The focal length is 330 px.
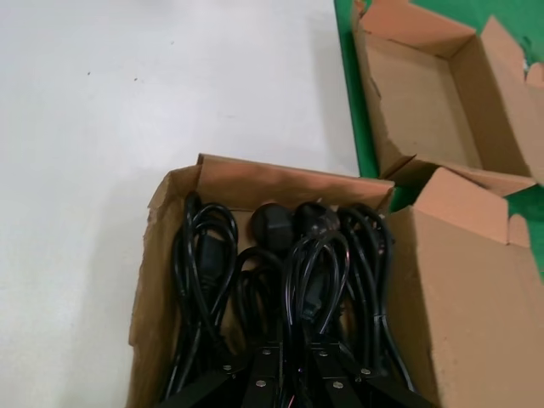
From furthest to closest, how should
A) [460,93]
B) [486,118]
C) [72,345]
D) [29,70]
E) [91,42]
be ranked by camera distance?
[460,93] > [486,118] > [91,42] > [29,70] > [72,345]

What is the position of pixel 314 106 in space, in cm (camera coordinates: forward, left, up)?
(37.8, -4.7, 11.3)

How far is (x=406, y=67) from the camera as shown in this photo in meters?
0.46

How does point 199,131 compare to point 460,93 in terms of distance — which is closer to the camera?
point 199,131

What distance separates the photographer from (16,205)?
0.767 ft

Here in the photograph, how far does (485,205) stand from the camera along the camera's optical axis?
0.35 m

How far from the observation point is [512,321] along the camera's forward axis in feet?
1.08

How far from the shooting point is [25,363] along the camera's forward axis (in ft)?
0.67

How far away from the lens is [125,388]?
21.7 cm

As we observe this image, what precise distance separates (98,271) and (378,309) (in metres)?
0.21

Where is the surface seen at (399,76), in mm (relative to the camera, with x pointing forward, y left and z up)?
(449, -171, 177)

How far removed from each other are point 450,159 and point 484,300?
186 mm

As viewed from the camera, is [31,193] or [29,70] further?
[29,70]

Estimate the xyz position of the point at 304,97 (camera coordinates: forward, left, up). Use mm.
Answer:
(379, -35, 124)

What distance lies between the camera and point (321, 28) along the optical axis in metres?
0.44

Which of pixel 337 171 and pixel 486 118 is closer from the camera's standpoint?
pixel 337 171

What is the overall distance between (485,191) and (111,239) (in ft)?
1.20

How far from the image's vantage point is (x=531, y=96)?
0.56 metres

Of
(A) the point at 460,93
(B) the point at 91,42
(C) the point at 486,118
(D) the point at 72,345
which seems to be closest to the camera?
(D) the point at 72,345

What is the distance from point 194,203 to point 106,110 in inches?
4.81

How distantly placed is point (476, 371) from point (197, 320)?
23.3cm

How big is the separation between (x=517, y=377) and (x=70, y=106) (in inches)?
18.15

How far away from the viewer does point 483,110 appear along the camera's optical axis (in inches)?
17.61
